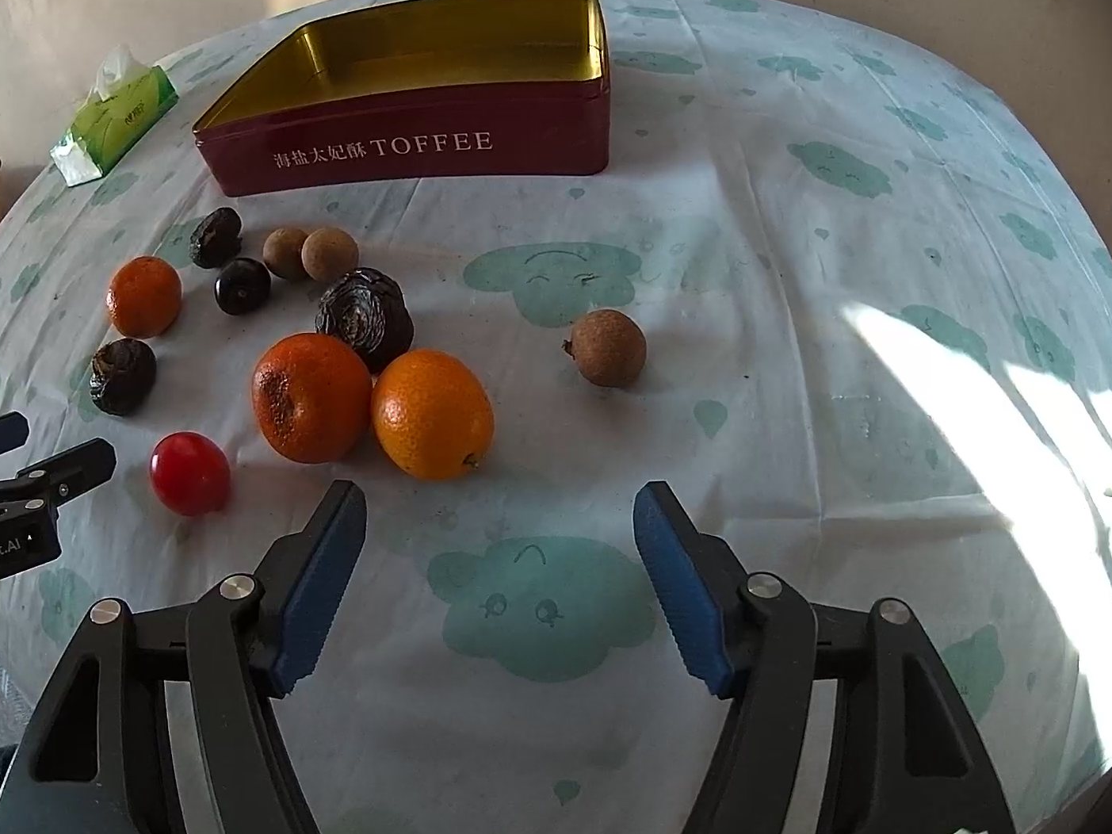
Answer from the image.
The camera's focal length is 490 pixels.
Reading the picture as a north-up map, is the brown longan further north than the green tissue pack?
no

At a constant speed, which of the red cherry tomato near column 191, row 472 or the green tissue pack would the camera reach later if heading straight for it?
the green tissue pack

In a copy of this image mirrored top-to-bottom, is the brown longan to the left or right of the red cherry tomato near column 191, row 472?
right

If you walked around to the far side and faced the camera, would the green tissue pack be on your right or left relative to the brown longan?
right

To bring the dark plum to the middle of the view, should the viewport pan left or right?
left

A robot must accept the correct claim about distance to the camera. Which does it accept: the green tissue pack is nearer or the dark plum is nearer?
the dark plum is nearer

